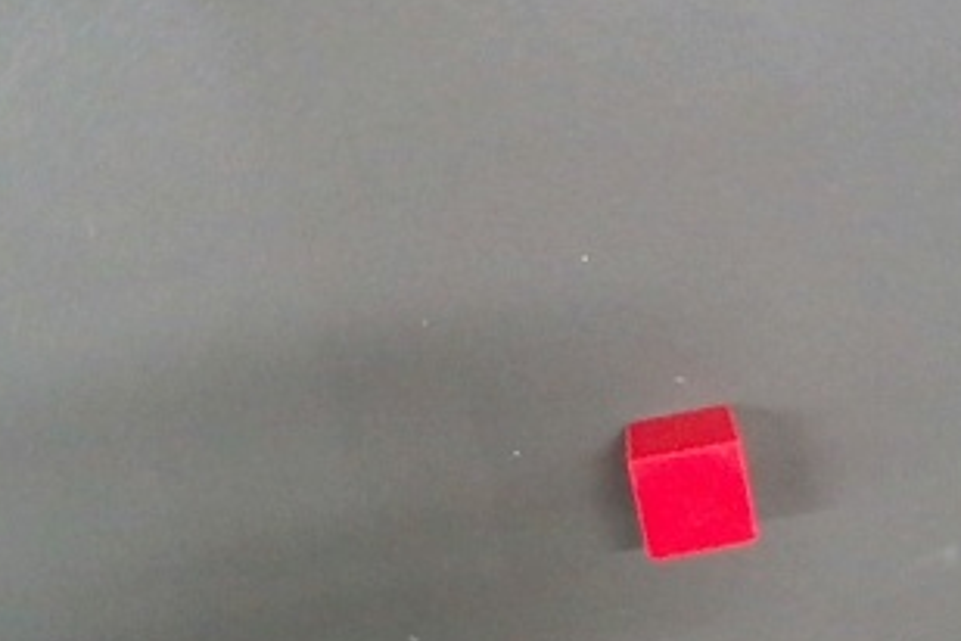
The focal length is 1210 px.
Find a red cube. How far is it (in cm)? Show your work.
Position in the image: (691, 486)
Edges: (675, 415), (705, 552)
Apparent size = sqrt((705 - 675)^2 + (552 - 415)^2) = 140 px
Physical size: about 4.5 cm
Distance = focal length * physical size / apparent size = 1210 * 4.5 / 140 = 38.9 cm
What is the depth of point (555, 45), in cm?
37.0
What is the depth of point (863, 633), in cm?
43.1
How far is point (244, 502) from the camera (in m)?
0.413
